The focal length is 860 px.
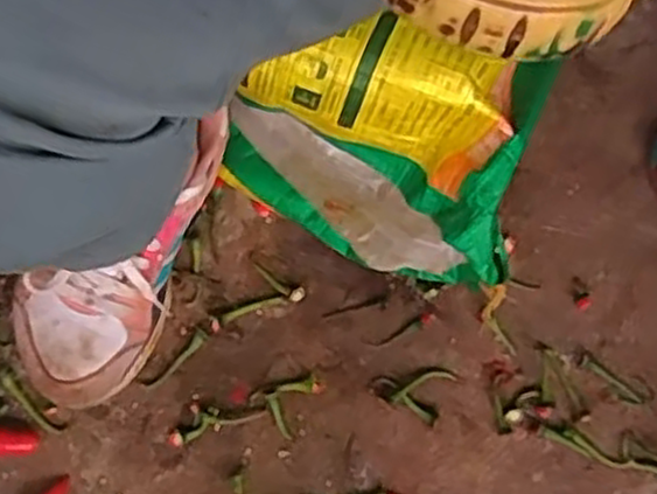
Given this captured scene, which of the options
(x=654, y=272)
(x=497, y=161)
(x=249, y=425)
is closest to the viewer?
(x=497, y=161)

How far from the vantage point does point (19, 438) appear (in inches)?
20.52

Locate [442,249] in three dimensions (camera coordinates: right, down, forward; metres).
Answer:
(0.068, 0.002, 0.531)

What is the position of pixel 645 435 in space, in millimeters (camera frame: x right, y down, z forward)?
(205, 123, 587)

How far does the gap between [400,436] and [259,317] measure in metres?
0.120

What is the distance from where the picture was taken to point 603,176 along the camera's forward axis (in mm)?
641

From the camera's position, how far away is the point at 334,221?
1.856ft

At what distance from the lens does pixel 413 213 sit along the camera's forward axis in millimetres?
549

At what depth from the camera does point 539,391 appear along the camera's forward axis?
0.585 m

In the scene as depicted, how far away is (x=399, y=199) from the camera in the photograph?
56.2 centimetres

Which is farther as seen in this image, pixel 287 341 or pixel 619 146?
pixel 619 146

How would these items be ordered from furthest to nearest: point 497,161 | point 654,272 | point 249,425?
point 654,272 > point 249,425 > point 497,161

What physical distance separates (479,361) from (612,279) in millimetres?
114

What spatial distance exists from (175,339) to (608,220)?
31.5cm

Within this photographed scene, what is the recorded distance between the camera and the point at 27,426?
1.748ft

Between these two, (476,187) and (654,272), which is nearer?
(476,187)

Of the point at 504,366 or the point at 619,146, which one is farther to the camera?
the point at 619,146

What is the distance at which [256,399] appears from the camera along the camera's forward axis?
22.05 inches

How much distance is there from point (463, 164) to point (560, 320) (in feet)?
0.511

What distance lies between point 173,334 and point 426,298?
0.172 m

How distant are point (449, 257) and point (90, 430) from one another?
25.1cm

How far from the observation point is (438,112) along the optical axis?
1.660ft

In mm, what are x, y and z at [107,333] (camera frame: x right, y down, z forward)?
(-134, 53, 513)
